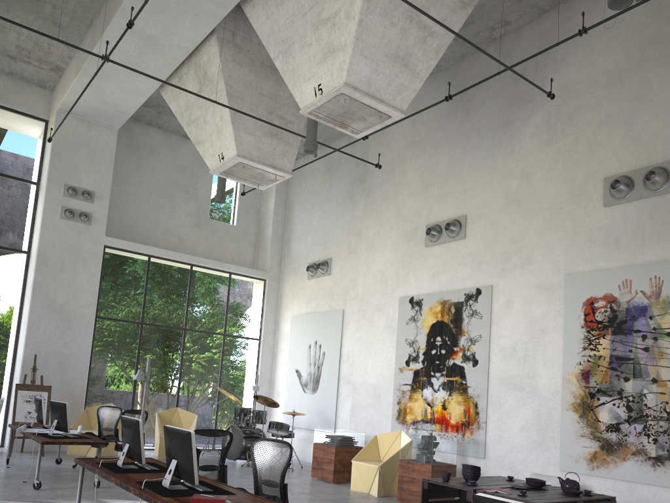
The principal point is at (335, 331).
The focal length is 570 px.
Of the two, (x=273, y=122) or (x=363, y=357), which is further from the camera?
(x=363, y=357)

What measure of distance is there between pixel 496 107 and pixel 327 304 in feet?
20.7

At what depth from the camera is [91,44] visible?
434 inches

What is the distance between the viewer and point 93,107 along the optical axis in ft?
42.9

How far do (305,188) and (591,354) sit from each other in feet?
33.4

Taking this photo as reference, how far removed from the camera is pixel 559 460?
8.72 meters

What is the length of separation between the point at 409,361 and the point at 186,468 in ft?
22.9

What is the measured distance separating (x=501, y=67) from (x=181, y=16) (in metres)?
5.76

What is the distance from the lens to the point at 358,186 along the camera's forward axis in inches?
567

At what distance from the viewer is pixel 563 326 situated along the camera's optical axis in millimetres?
8975

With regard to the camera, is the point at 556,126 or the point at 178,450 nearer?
the point at 178,450

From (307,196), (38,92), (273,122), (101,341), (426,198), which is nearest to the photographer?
(273,122)

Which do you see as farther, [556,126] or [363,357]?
[363,357]

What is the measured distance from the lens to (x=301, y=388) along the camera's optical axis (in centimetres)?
1522

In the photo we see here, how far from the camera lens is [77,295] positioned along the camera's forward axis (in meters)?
13.4

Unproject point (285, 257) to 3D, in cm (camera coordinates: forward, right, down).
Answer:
(1680, -144, -217)

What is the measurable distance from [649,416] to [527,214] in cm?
385

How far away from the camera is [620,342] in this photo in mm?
8205

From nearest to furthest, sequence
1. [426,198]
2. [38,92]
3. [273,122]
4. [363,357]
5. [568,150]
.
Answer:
[568,150] < [273,122] < [426,198] < [363,357] < [38,92]

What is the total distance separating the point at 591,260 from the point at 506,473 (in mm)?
3629

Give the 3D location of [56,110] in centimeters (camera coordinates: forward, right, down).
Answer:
(1334, -646, -513)

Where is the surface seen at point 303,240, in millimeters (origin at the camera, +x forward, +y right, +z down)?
(16148, -892, -2568)

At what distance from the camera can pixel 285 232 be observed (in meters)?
17.0
